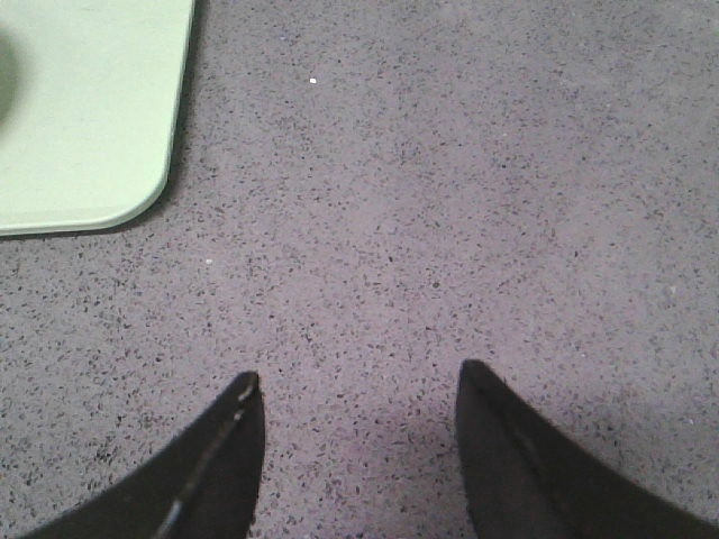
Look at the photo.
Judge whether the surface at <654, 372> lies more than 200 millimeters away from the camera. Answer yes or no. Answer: Yes
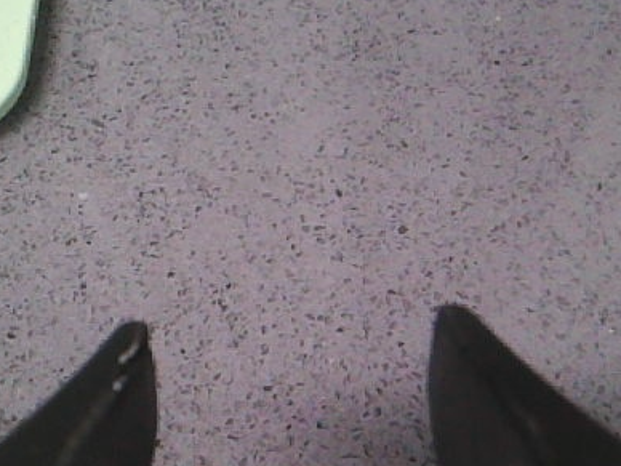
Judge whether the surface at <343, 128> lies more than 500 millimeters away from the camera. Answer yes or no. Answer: No
